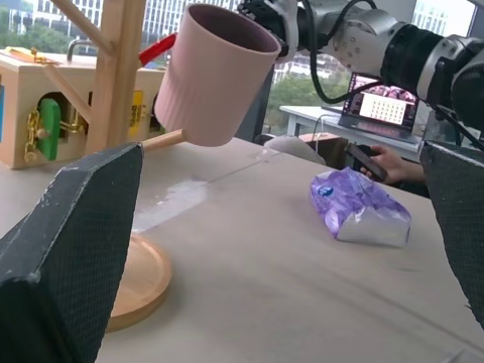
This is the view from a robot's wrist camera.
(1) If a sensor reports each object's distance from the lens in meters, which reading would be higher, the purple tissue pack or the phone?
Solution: The phone
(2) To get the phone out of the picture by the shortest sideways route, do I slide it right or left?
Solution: Right
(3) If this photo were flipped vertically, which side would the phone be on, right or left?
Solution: Right
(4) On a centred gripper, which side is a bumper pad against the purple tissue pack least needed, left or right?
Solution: Left
